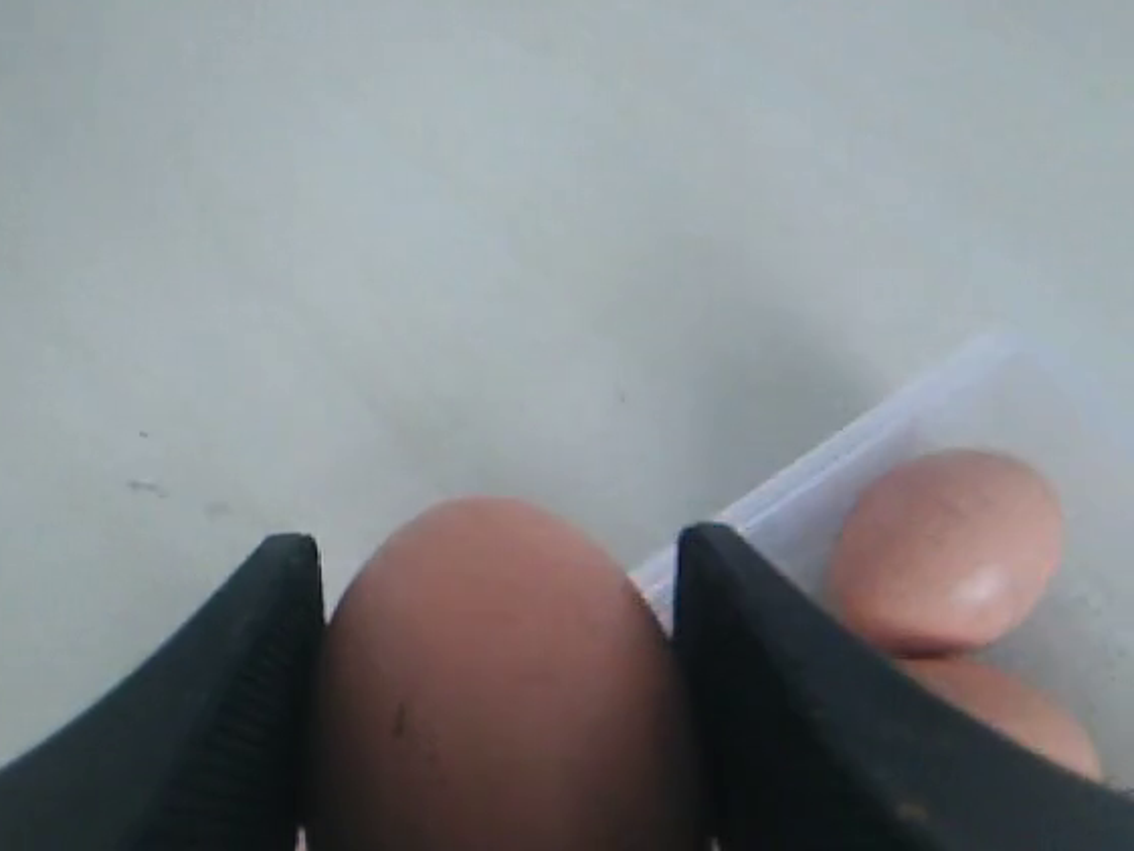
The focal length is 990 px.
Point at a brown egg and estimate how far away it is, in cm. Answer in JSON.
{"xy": [502, 710], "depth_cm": 9.1}
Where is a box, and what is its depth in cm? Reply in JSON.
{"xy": [997, 397], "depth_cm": 28.6}
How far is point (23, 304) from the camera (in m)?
0.347
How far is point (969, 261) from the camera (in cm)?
30.5
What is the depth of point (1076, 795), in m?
0.065
